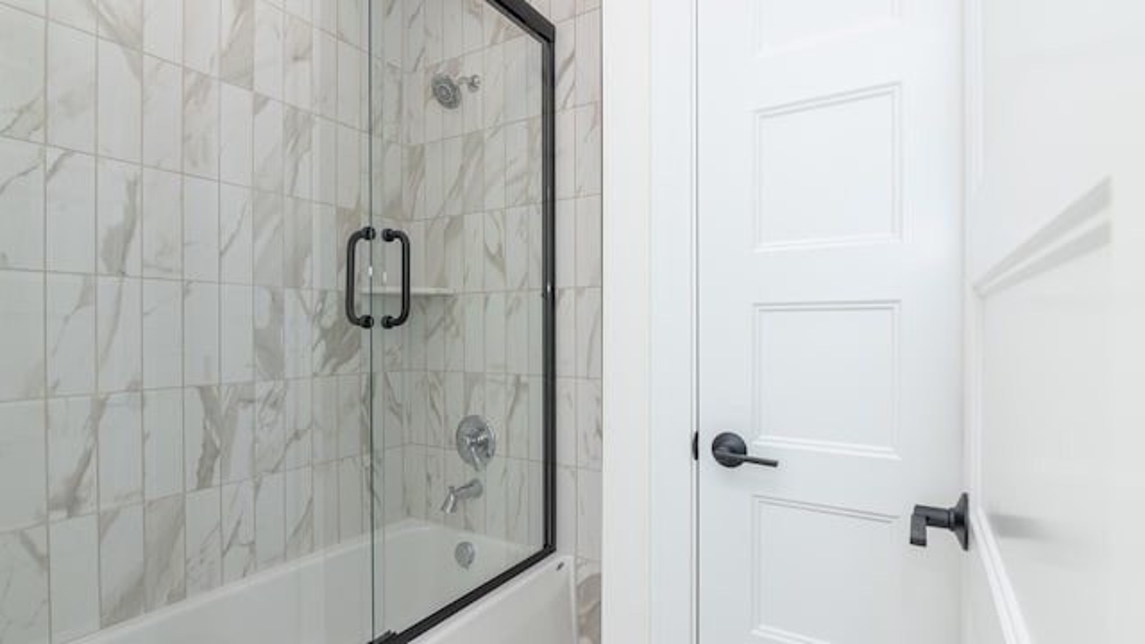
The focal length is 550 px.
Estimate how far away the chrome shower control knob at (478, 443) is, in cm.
163.5
